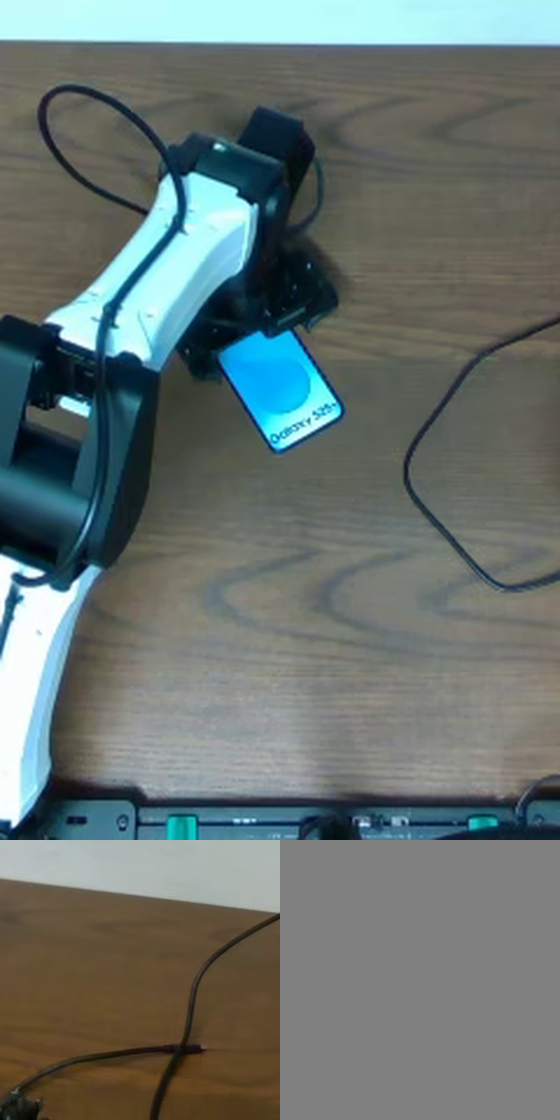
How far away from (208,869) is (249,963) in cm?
16.4

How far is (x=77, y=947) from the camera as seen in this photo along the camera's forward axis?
1.614 feet

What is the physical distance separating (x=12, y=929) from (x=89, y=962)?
0.355 ft

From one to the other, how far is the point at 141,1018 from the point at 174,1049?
50 mm

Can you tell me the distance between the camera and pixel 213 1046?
356 millimetres

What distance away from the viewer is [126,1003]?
0.409 meters

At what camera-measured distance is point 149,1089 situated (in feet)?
1.055

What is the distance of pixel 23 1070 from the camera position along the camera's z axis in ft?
1.125

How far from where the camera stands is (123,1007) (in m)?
0.403

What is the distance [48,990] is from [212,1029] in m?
0.152

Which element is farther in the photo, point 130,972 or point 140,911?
point 140,911

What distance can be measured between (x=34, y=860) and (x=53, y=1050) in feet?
1.114

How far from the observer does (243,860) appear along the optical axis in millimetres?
550

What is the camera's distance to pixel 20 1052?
358 mm

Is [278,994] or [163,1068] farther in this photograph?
[278,994]

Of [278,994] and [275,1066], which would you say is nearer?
[275,1066]

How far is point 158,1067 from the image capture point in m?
0.340

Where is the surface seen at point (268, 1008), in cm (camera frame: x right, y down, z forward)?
(11.8, 2.7, 39.8)

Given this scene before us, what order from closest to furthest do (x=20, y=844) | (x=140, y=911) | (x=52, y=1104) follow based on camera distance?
1. (x=52, y=1104)
2. (x=140, y=911)
3. (x=20, y=844)

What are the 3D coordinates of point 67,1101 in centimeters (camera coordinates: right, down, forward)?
(-4.6, 8.1, 31.6)

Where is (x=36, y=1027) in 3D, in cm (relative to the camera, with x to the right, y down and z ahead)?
(-7.9, 3.8, 38.2)

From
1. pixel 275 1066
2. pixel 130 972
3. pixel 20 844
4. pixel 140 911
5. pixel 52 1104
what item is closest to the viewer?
pixel 52 1104

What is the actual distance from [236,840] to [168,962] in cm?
19.4
